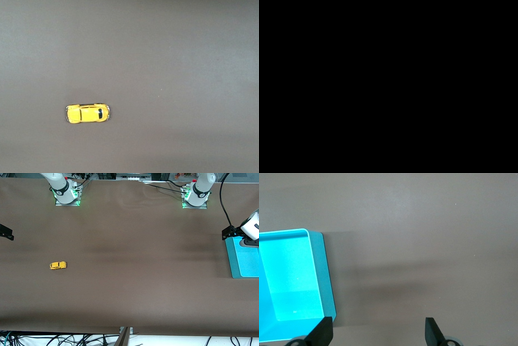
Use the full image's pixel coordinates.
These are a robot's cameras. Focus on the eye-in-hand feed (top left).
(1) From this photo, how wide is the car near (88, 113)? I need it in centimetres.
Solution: 4.5cm.
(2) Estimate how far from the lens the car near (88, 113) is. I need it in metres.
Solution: 0.536m.
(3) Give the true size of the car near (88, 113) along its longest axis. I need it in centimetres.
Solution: 11.0cm.
